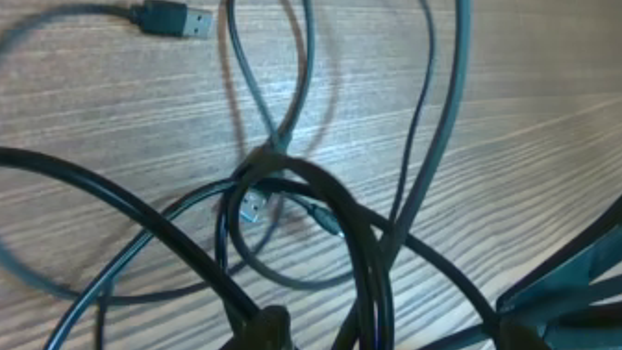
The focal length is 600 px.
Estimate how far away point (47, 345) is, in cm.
22.1
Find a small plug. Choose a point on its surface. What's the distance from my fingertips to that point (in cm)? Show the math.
Where the fingertips would meet: pixel (391, 340), depth ≈ 9.5 cm
Small plug: pixel (163, 17), depth ≈ 25.6 cm
Ahead = object depth - fingertip depth = 25.6 - 9.5 = 16.1 cm
Right of the fingertips ≈ -9.9 cm
Down from the fingertips ≈ -8.1 cm
Total distance = √(ahead² + right² + down²) = √(16.1² + (-9.9)² + (-8.1)²) = 20.6 cm
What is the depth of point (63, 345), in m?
0.226
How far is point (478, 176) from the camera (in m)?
0.439
